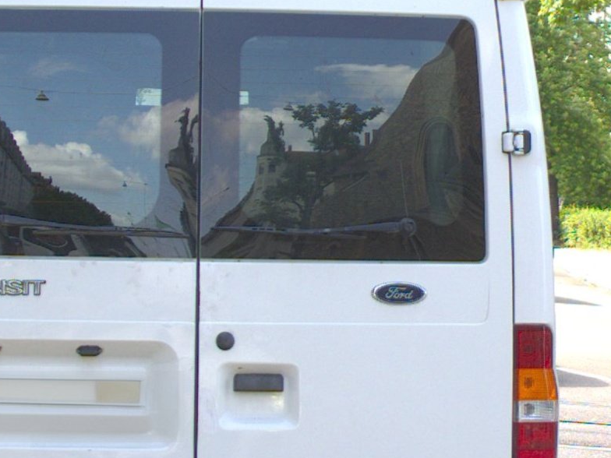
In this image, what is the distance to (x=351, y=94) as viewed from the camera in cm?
934

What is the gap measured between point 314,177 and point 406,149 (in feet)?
1.10

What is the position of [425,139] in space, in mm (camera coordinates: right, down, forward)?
(416, -308, 9307)

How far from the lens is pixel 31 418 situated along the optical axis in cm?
677

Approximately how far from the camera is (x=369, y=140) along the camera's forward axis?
9.39m

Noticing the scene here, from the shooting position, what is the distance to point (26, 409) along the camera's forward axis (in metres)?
6.77

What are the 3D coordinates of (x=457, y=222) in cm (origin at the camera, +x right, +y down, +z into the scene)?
(44, -2, 767)

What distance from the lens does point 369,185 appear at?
941 centimetres

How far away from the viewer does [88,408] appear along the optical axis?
6.77 m

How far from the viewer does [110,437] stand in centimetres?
675

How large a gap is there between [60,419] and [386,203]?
2789 mm

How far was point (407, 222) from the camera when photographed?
927cm

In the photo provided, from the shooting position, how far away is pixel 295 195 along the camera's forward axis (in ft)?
30.6

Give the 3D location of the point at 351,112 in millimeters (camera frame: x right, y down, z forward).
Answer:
(162, -407, 9354)

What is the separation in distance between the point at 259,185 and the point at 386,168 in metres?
0.45
